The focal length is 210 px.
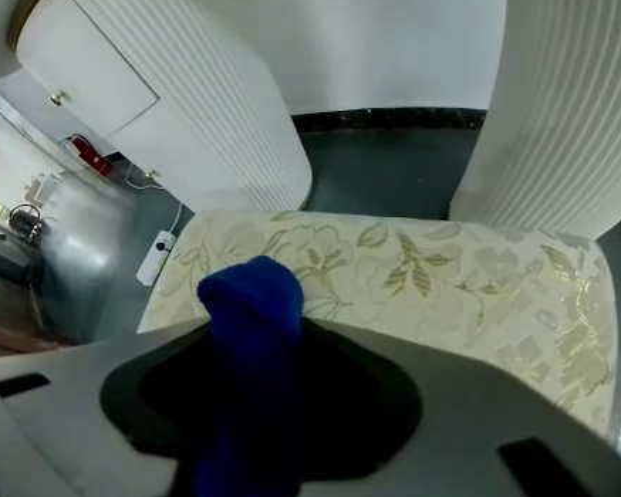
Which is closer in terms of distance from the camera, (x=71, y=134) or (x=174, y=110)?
(x=174, y=110)

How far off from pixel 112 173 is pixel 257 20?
160.2cm

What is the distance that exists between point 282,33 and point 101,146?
1672mm

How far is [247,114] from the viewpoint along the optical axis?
32.6 centimetres

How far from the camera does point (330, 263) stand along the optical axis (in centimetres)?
12.6

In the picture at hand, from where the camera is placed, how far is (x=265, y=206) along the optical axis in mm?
519

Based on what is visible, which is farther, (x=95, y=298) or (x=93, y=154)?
(x=93, y=154)

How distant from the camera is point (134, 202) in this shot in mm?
922

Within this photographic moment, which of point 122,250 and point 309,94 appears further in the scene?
point 122,250

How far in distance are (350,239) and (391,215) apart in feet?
1.674

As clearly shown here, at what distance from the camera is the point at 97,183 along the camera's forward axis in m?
1.183

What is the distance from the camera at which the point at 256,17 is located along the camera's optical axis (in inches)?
14.49

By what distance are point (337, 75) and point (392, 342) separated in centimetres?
71.8

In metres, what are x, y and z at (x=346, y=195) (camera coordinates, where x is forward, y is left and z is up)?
(0.644, -0.111, 0.158)

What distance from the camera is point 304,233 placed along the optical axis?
138mm

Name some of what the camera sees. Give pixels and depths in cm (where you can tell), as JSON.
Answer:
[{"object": "ribbed white pedestal", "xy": [159, 87], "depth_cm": 19.4}, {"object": "cushioned seat", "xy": [456, 271]}]

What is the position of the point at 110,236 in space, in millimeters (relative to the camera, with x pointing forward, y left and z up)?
(885, 1119, 25)

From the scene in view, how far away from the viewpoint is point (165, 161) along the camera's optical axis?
31.1cm
